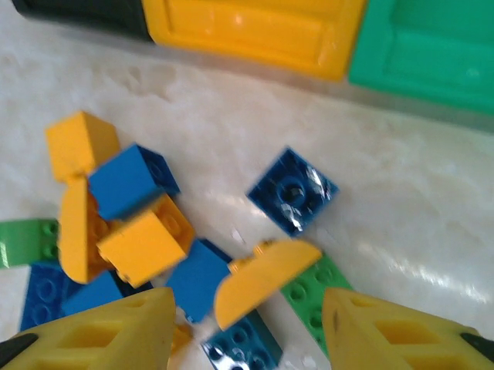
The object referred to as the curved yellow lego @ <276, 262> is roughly 5.6 centimeters long.
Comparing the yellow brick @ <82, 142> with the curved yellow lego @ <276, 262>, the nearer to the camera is the curved yellow lego.
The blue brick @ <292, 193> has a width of 3.1 centimeters.
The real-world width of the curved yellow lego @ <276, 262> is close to 2.1 centimeters.
